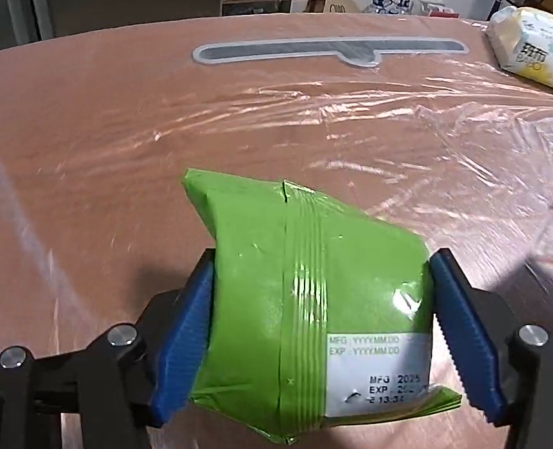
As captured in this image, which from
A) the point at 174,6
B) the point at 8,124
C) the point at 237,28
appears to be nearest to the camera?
the point at 8,124

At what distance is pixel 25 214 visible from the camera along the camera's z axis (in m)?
0.191

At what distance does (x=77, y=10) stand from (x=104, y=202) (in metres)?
0.792

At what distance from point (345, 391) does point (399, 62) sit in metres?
0.294

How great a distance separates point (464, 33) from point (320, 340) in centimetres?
41.1

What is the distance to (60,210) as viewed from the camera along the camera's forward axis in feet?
0.641

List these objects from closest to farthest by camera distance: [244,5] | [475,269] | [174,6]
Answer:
[475,269], [174,6], [244,5]

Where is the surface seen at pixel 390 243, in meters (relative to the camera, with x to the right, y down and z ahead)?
(0.035, 0.006, 0.119)

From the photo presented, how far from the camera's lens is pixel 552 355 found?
6.4 cm

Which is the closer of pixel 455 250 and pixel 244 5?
pixel 455 250

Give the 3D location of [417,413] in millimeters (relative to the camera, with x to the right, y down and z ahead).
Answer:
(39, 57, 102)

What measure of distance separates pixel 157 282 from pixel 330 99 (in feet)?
0.571

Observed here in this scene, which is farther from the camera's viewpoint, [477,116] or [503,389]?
[477,116]

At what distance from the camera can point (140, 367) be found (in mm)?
75

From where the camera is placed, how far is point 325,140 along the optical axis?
245mm

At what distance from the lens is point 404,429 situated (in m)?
0.151

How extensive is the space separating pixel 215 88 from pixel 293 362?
0.709 feet

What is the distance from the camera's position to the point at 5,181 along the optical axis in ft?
0.658

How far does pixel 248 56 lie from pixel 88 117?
0.437 feet

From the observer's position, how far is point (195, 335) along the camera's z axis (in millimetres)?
93

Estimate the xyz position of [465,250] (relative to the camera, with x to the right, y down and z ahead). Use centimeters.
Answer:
(10.6, 1.7, 20.6)

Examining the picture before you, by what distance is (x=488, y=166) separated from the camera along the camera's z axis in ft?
0.810
